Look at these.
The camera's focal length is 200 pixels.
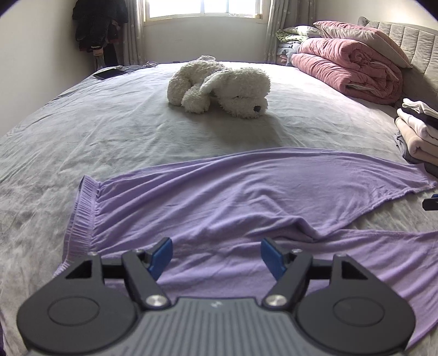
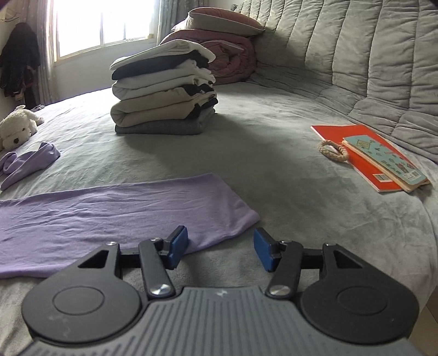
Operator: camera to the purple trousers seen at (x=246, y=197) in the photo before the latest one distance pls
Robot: 243 mm
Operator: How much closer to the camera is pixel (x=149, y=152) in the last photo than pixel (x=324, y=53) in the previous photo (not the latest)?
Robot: 512 mm
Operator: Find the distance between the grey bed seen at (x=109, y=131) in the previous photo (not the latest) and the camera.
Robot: 381 mm
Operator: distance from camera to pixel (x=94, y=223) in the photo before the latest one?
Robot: 196 mm
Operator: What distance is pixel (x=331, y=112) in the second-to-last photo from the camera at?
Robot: 521 mm
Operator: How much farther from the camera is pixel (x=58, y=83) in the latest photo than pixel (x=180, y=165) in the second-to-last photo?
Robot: 1473 mm
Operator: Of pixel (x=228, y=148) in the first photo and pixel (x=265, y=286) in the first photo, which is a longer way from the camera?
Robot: Pixel (x=228, y=148) in the first photo
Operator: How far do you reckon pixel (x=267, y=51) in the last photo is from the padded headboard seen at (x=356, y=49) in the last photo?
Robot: 517 mm
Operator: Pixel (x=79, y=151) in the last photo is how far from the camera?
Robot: 319 mm
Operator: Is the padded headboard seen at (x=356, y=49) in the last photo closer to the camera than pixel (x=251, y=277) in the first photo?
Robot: Nope
